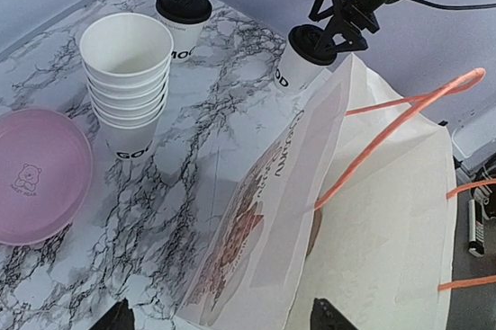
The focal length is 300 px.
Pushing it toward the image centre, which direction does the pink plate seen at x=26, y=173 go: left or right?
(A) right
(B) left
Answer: (A) right
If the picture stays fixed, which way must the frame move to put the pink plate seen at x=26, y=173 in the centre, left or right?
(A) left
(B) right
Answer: (A) left
